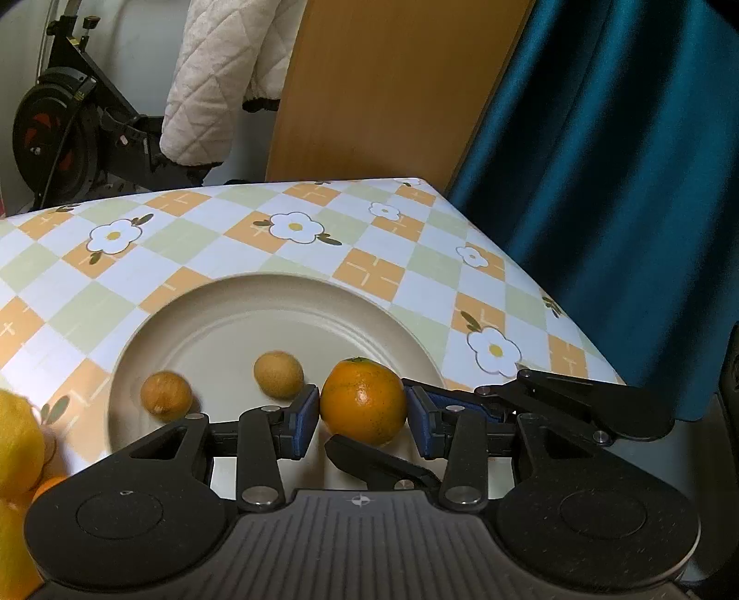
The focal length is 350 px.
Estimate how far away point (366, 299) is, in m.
0.24
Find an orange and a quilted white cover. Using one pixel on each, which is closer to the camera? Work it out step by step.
Orange: at (363, 396), depth ≈ 14.3 cm
Quilted white cover: at (237, 45), depth ≈ 45.9 cm
Comparison: 14.3 < 45.9
Closer: orange
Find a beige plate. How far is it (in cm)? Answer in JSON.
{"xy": [208, 336], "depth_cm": 20.8}
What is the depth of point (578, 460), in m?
0.06
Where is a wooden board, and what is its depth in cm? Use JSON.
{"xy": [391, 84], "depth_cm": 43.9}
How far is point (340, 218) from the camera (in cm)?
37.0
